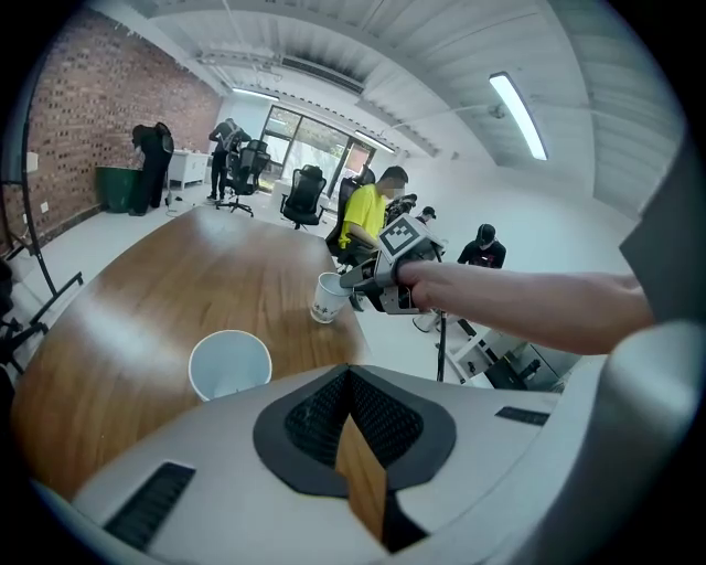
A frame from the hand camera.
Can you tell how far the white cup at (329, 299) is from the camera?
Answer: Approx. 31.5 cm.
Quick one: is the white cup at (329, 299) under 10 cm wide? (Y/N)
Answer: Y.
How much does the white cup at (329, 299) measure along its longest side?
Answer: Approx. 10.4 cm.
